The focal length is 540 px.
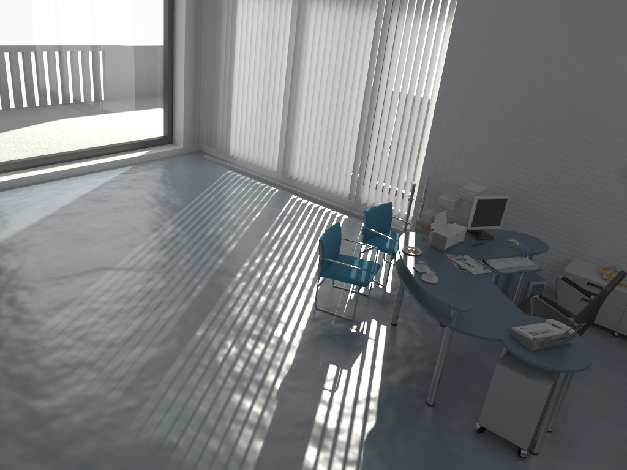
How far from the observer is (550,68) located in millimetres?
5430

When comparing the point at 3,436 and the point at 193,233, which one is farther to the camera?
the point at 193,233

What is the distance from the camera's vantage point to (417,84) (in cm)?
696

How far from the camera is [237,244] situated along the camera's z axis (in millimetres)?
6169

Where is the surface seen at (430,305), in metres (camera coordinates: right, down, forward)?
(0.85, 0.51, 3.94)

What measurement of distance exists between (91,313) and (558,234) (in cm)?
472

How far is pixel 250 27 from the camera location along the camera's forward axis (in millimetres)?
7764

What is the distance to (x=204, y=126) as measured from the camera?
28.8ft

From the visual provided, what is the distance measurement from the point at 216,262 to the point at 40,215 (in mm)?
2246

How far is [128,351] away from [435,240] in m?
2.73

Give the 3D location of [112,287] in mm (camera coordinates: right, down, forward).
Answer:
(-1873, 487, 5056)

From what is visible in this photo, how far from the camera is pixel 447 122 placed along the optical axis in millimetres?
6236

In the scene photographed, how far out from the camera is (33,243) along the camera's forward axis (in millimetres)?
5636

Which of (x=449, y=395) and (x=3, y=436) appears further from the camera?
(x=449, y=395)

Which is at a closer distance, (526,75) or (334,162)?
(526,75)

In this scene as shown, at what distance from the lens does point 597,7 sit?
16.6 ft

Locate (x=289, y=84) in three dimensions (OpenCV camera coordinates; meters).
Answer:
(-0.33, -2.12, 7.63)

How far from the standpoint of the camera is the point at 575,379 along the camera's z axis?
459 cm

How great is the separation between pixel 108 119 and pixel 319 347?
5352mm

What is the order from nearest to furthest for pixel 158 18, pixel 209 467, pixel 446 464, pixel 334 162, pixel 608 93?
pixel 209 467 → pixel 446 464 → pixel 608 93 → pixel 334 162 → pixel 158 18

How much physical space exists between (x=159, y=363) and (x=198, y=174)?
14.6 feet

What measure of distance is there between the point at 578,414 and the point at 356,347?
1.79m

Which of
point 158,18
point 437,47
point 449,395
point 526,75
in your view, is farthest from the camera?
point 158,18
